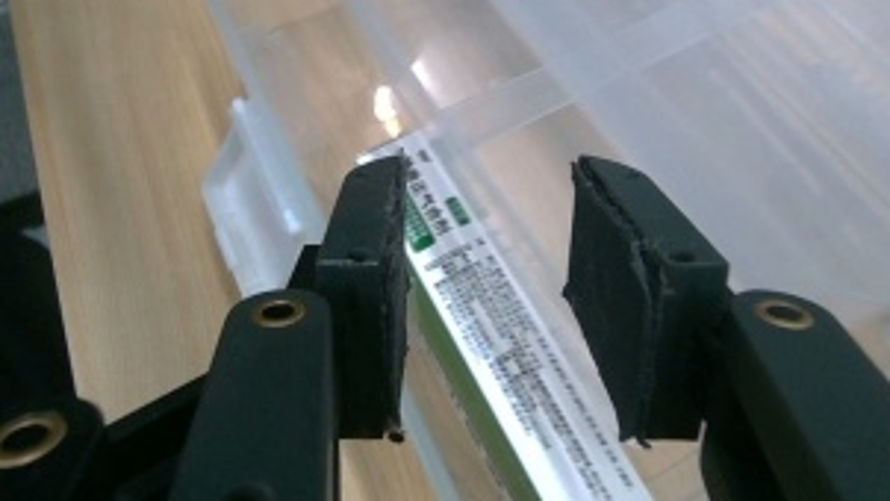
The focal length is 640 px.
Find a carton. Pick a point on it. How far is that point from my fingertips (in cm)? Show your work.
Where the fingertips would meet: at (485, 205), depth ≈ 11.2 cm
Carton: at (505, 358), depth ≈ 19.0 cm
Forward = object depth - fingertip depth = 19.0 - 11.2 = 7.8 cm
Right of the fingertips ≈ 1.2 cm
Down from the fingertips ≈ 5.0 cm
Distance = sqrt(forward^2 + right^2 + down^2) = sqrt(7.8^2 + 1.2^2 + 5.0^2) = 9.3 cm
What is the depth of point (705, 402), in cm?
7.7
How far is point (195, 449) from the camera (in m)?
0.051
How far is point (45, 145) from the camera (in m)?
0.344
